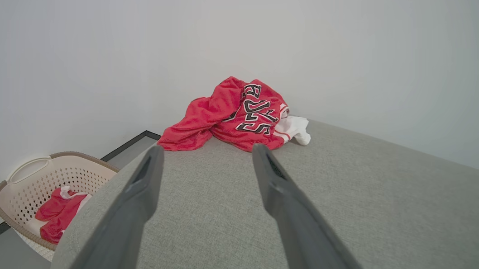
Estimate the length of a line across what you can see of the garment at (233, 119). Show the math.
Real size: about 12.8 cm
Edge pixels: (233, 145), (235, 78)
Size in pixels = sqrt((235 - 233)^2 + (145 - 78)^2) = 67 px
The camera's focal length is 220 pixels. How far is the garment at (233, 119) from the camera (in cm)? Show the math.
Distance from the camera = focal length * real size / size in pixels = 220 * 12.8 / 67 = 42.0 cm
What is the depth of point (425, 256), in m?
0.230
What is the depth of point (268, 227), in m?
0.256
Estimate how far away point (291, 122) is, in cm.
44.0
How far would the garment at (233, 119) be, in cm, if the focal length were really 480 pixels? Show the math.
Distance from the camera = focal length * real size / size in pixels = 480 * 12.8 / 67 = 91.7 cm
